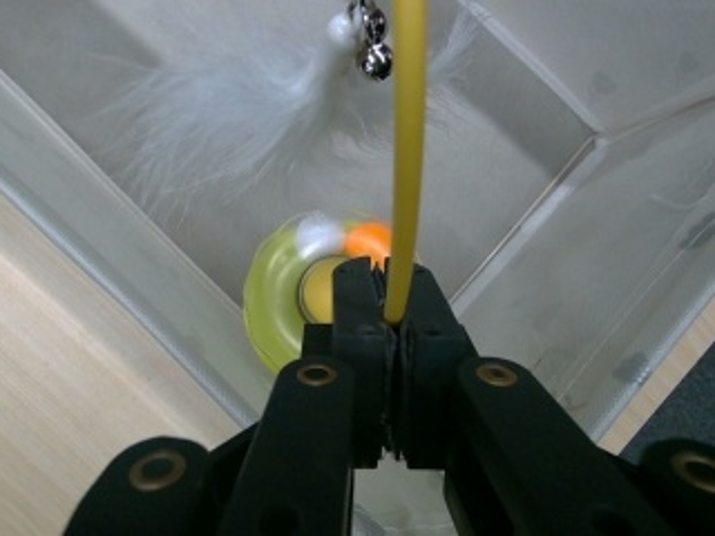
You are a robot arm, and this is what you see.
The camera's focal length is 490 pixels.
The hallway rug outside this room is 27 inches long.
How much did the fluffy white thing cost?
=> The photo can't tell me that.
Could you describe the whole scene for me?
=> A black gripper reaches over a pale, grayish bin, with a thin yellow strand running up from its jaws. Inside the bin are a fluffy white item with shiny metal balls beside it and a round yellow-green object with white and orange spots. The bin sits on a light wood-look surface.
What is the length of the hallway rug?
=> 27 inches
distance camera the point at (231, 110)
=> About 0.337 meters
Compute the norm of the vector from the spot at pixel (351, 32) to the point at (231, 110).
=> About 0.102 meters
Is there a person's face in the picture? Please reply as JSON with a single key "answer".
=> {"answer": "no"}
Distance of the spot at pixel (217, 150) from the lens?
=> About 0.335 meters
